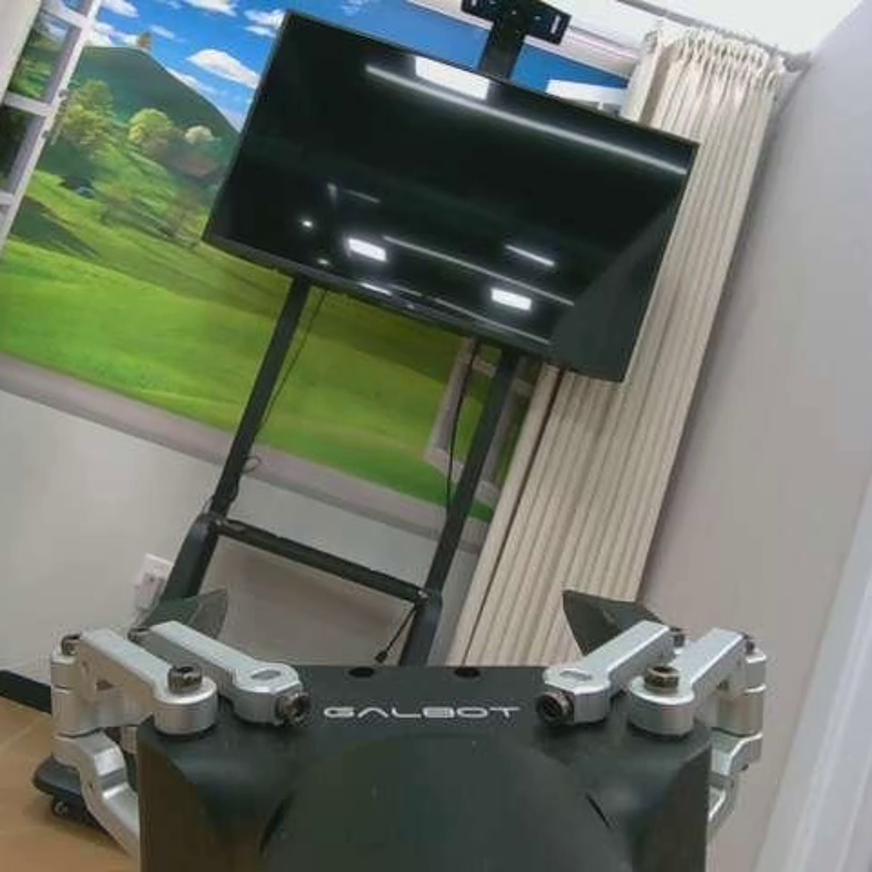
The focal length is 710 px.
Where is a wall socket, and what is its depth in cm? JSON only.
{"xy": [142, 591], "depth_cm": 169.7}
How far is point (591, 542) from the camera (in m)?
1.618
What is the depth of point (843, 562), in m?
1.077
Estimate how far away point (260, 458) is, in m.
1.761
